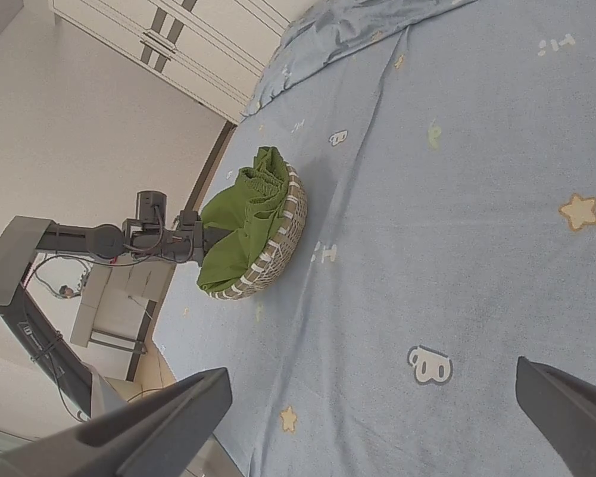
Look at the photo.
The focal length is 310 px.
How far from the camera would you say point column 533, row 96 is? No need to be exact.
Around 26 cm.
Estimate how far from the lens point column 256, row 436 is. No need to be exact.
Around 44 cm.
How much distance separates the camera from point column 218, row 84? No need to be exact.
Around 200 cm.
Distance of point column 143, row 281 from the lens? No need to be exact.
Around 312 cm.
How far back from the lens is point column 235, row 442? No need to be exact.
Around 47 cm.
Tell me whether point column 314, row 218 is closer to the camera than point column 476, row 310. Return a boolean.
False
